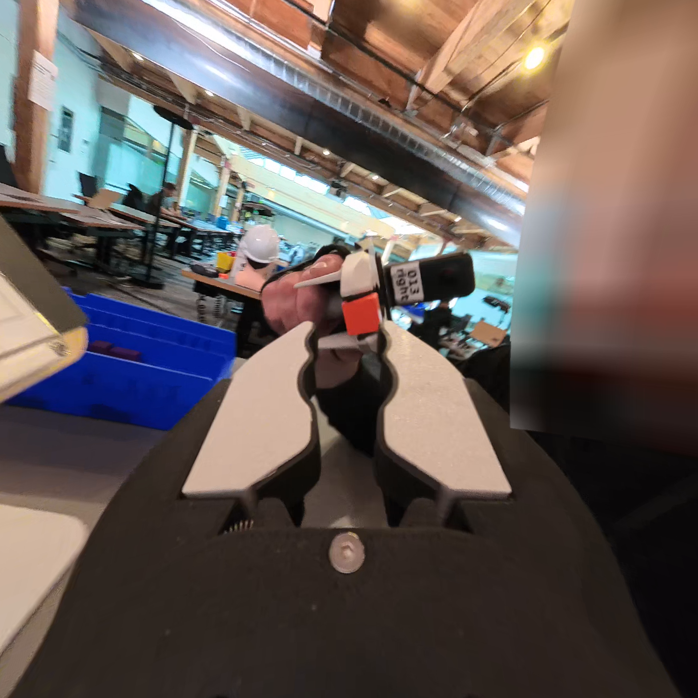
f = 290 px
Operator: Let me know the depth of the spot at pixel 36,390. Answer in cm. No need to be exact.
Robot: Roughly 36 cm from the viewpoint.
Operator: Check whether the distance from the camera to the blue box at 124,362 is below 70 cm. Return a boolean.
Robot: True
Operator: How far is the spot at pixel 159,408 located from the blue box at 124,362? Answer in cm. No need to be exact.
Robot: Estimated: 8 cm.
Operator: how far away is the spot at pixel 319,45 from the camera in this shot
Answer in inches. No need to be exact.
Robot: Depth: 119 in.
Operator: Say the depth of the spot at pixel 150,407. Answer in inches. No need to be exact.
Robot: I'd estimate 16 in.
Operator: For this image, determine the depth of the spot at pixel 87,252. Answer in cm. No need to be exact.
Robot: 386 cm from the camera.
